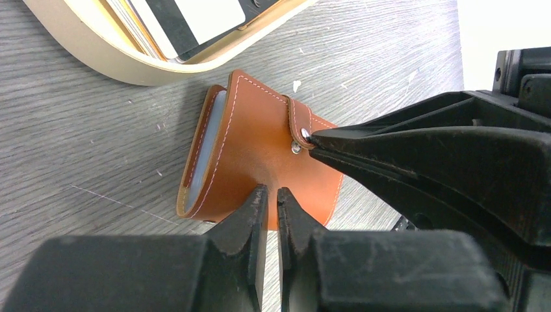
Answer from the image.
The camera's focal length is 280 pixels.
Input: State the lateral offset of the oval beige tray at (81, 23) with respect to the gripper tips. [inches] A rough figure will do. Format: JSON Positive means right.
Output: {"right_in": -2}
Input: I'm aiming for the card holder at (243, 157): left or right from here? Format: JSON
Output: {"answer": "left"}
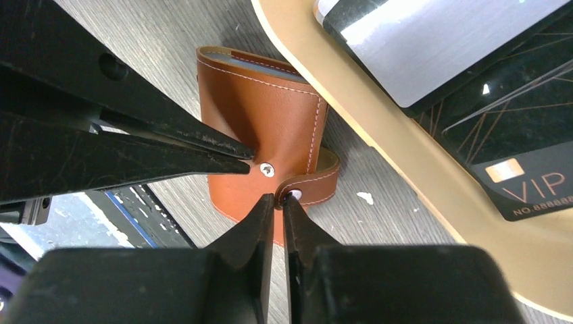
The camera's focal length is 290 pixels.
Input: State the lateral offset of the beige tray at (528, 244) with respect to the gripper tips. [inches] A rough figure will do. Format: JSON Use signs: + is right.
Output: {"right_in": 4}
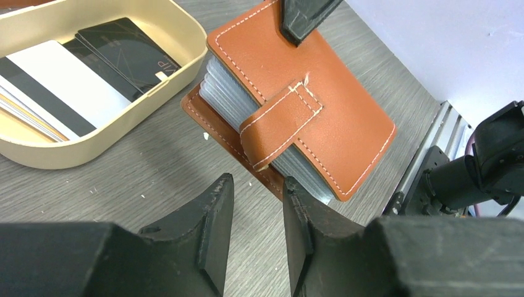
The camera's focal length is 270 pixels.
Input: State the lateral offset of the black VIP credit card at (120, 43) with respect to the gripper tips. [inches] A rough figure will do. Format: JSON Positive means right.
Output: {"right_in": -5}
